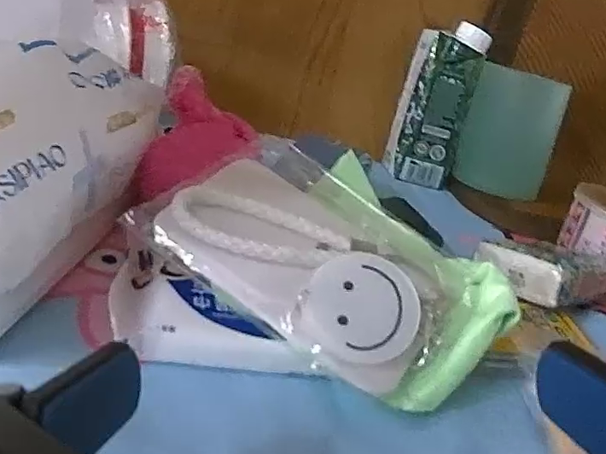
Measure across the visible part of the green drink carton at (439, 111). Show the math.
Actual size ≈ 5.2 cm
Endpoints: (401, 99), (465, 119)
Size in the image = √((465 - 401)² + (119 - 99)²) = 67 px
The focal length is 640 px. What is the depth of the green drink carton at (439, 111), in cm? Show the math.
Distance = focal length · actual size / size in the image = 640 · 5.2 / 67 = 49.7 cm
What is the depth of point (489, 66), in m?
0.478
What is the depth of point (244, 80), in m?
0.519
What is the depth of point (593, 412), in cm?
10.9
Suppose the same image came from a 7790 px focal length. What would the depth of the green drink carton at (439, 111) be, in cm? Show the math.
Distance = focal length · actual size / size in the image = 7790 · 5.2 / 67 = 604.6 cm
